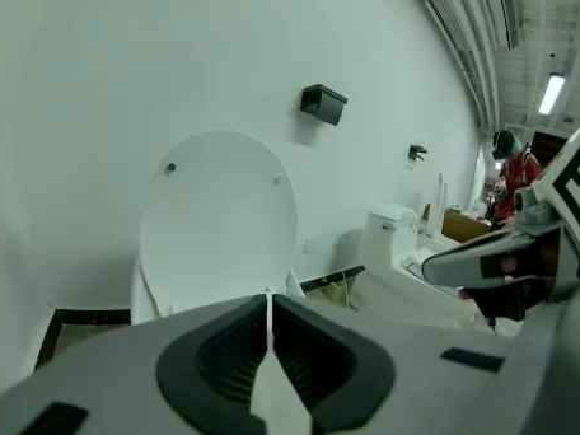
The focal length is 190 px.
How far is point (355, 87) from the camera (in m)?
0.87
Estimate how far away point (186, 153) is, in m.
0.36
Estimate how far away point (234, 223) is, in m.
0.43
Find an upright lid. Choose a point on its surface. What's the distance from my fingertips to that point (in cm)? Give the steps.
Where the fingertips would meet: at (282, 289), depth ~ 11.0 cm
Upright lid: at (221, 214), depth ~ 41.4 cm
Ahead = object depth - fingertip depth = 41.4 - 11.0 = 30.4 cm
Right of the fingertips ~ -11.2 cm
Down from the fingertips ~ -2.5 cm
Distance = sqrt(ahead**2 + right**2 + down**2) = sqrt(30.4**2 + (-11.2)**2 + (-2.5)**2) = 32.5 cm
